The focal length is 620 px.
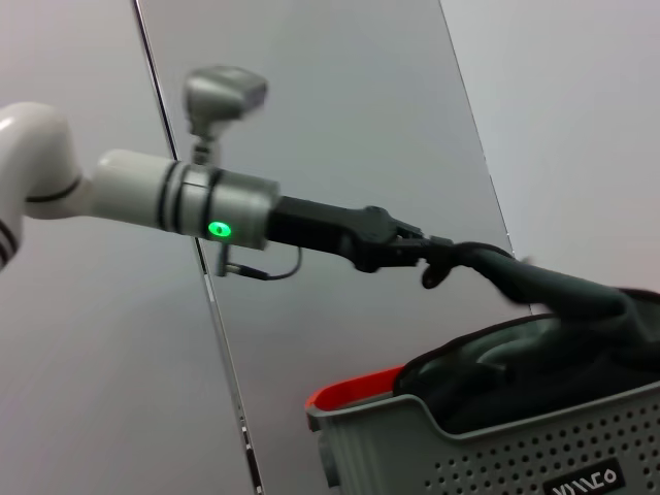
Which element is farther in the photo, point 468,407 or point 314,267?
point 314,267

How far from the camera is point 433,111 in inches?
33.61

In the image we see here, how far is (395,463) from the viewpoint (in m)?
0.447

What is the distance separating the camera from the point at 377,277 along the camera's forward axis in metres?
0.790

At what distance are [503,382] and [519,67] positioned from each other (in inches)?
18.62

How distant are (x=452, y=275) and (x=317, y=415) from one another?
14.82 inches

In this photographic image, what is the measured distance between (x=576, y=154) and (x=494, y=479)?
0.430 m

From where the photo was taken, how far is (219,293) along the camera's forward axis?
75.1cm

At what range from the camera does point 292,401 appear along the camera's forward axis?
2.427 feet

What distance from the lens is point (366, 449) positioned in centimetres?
45.2

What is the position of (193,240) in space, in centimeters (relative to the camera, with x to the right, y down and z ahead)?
(-17.4, -1.1, 75.7)

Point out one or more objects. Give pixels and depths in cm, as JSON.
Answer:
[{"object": "box", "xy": [485, 444], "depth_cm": 44.3}, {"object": "towel", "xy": [557, 299], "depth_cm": 49.3}]

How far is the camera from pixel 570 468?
1.459 feet

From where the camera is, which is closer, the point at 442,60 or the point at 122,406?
the point at 122,406

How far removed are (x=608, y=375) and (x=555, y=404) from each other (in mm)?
47

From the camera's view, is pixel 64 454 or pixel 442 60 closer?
pixel 64 454

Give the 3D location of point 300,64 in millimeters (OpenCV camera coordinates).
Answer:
(-48, -244, 827)

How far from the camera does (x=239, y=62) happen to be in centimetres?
80.9
